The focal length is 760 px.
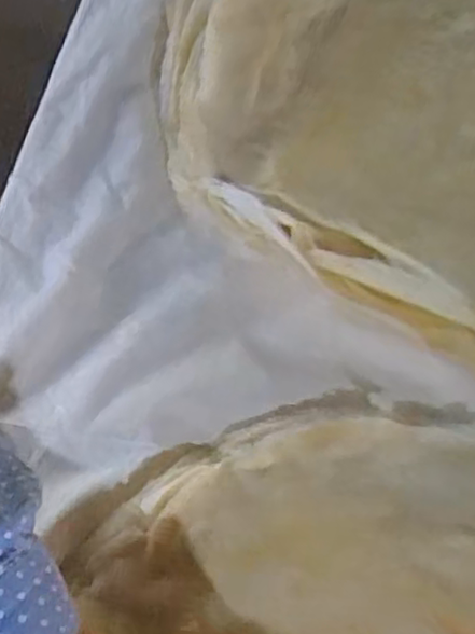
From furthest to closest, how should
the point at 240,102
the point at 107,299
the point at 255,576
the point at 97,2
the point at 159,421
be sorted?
the point at 97,2 > the point at 240,102 > the point at 107,299 > the point at 159,421 > the point at 255,576

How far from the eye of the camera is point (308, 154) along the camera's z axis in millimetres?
519

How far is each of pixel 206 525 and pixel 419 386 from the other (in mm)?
151

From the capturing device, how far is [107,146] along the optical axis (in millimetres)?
530

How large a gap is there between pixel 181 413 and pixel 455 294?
6.60 inches

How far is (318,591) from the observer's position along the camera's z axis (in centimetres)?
38.5

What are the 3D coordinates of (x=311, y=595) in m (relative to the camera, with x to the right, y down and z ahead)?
(0.039, 0.146, 0.384)

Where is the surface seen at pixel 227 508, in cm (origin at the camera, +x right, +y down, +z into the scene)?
(-0.5, 10.5, 40.4)

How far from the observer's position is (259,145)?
0.52m

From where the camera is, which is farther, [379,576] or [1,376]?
[1,376]

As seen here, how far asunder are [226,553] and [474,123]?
1.074 ft

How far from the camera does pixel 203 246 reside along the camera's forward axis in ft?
1.62

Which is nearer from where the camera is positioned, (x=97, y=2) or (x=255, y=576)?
(x=255, y=576)

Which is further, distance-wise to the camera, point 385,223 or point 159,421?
point 385,223

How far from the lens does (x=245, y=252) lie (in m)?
0.49

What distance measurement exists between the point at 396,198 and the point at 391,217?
1.4 cm

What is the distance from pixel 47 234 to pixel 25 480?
0.21 m

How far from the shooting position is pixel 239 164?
51.7 cm

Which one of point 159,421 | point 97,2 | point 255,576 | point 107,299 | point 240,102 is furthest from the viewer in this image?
point 97,2

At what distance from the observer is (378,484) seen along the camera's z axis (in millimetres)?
412

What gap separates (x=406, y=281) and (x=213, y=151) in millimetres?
164

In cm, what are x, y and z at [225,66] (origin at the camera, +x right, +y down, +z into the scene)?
(-1.0, -16.4, 53.9)

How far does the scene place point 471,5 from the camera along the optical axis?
599mm
